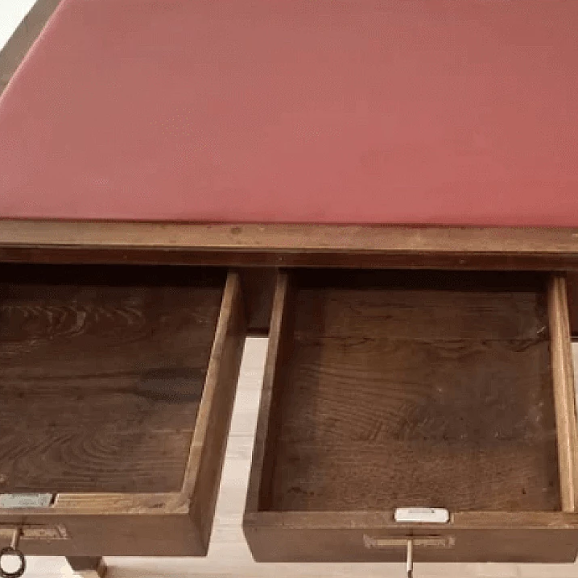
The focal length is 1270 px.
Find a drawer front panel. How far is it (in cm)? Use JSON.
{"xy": [425, 553], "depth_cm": 139.9}
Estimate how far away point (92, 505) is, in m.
1.33
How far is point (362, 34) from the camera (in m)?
1.70
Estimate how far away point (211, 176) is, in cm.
147.7
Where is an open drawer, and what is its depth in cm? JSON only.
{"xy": [418, 419], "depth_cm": 156.2}
